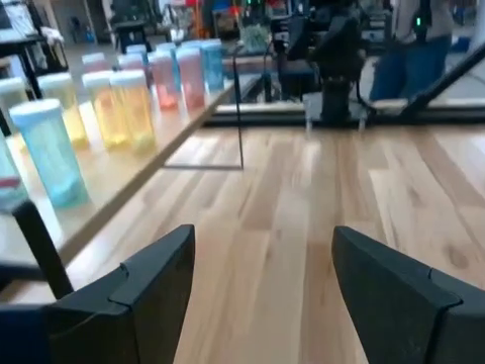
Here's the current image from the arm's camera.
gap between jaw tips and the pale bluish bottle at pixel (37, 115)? Approx. 15.3 centimeters
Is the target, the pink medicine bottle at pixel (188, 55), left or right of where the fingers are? Left
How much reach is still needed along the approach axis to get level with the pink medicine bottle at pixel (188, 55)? Approx. 29.2 centimeters
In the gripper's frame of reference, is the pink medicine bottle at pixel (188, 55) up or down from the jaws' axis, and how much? 6.7 centimeters up
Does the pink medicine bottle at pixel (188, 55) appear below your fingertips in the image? No
